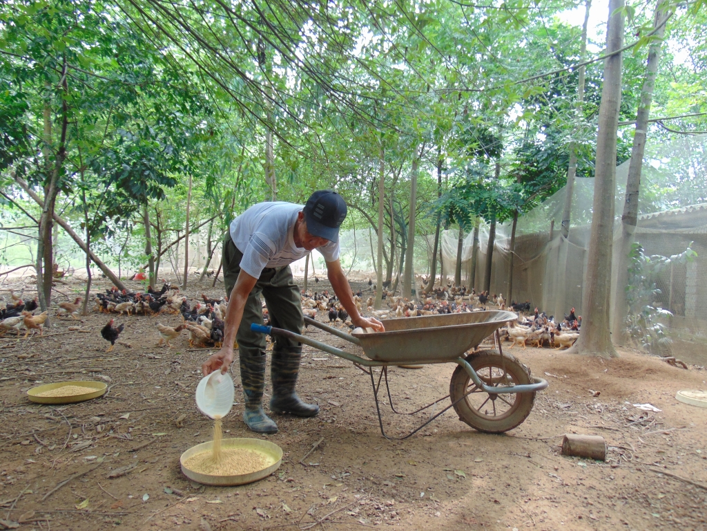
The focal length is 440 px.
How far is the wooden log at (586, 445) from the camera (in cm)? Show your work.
Edge pixels: (562, 441), (606, 449)
True size ≈ 26.5 cm
Apparent size = √((606 − 562)² + (449 − 441)²) = 45 px
Distance = focal length × true size / apparent size = 440 × 26.5 / 45 = 259.1 cm
